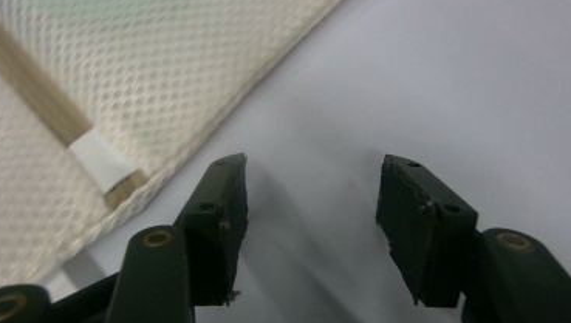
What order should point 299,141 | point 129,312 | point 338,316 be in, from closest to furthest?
point 129,312
point 338,316
point 299,141

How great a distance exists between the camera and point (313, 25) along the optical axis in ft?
0.451

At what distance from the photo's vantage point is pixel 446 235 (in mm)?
70

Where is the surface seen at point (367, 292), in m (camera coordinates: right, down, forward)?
(0.026, 0.042, 0.108)

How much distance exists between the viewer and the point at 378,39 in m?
0.142

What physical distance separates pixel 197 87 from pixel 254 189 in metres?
0.045

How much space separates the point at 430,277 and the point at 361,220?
43 millimetres

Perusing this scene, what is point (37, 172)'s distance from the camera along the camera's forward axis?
116 mm

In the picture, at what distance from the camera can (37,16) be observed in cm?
13.4

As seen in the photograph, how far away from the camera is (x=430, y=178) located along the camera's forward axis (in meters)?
0.084

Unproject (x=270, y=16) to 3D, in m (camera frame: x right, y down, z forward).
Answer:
(-0.006, -0.060, 0.139)

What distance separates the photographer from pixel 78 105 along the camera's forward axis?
12.4cm

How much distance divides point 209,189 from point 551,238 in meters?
0.118

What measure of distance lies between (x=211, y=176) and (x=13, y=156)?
0.284 ft

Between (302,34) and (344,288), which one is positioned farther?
(302,34)

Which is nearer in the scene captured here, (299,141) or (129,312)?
(129,312)

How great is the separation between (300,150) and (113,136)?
68mm

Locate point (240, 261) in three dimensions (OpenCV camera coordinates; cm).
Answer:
(-1.5, 3.3, 11.0)

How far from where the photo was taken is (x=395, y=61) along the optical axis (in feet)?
0.455

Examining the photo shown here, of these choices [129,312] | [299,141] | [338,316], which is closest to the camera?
[129,312]

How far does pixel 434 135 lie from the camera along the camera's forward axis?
12.8 centimetres

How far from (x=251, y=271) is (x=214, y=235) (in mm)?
45

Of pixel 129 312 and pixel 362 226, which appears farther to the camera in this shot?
pixel 362 226
